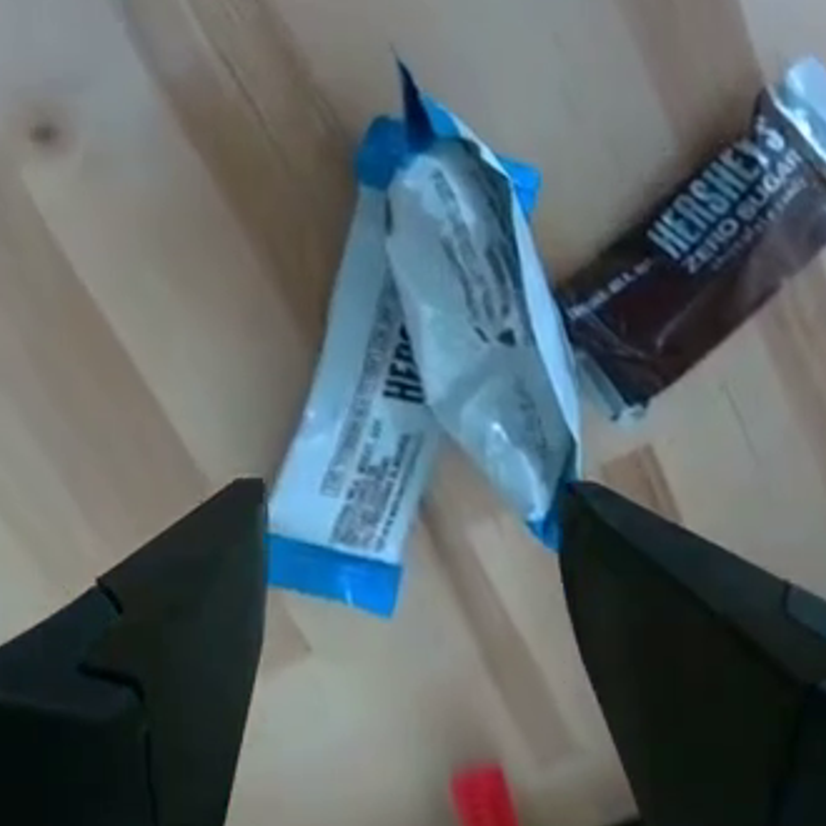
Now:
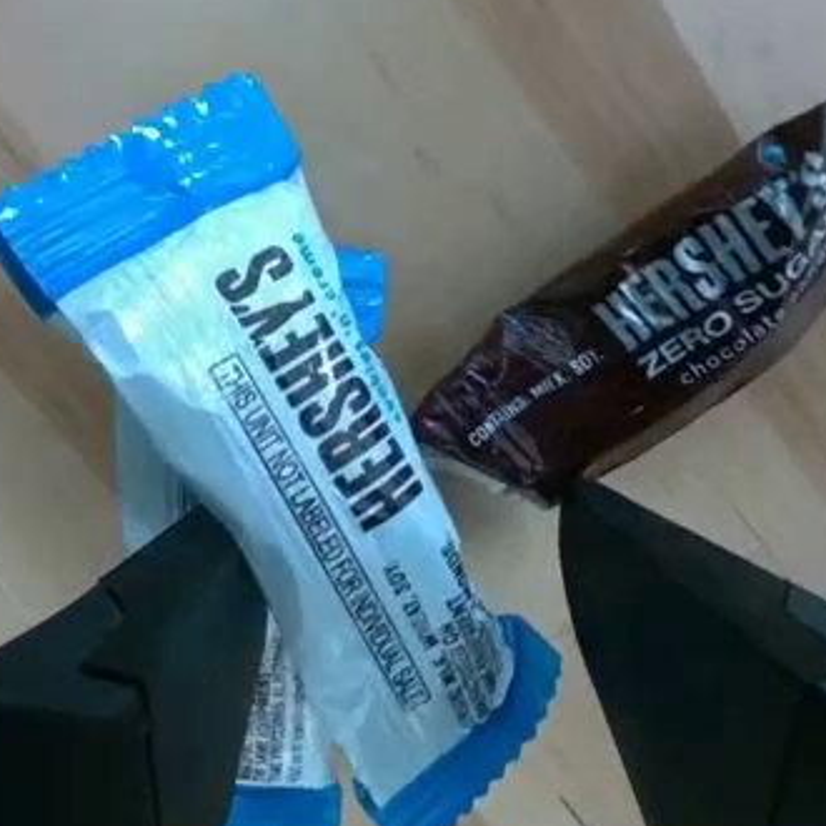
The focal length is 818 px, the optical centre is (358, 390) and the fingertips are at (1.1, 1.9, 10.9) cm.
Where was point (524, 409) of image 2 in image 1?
[609, 301]
